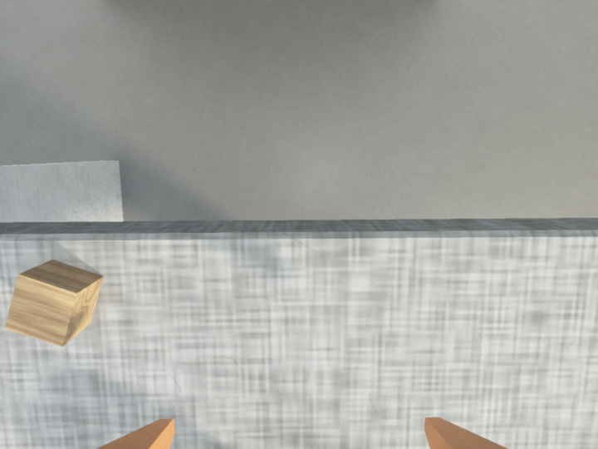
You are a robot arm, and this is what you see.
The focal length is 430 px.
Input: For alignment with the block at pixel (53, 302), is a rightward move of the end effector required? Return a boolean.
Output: False
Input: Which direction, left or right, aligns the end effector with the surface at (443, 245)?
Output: Right.
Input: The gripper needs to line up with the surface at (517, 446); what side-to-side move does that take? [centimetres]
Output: 8.1 centimetres right.
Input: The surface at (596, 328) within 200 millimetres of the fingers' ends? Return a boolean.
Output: True
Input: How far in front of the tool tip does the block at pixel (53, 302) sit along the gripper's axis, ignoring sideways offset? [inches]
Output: 0.4 inches.
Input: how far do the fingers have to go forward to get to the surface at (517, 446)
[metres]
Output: 0.027 metres.
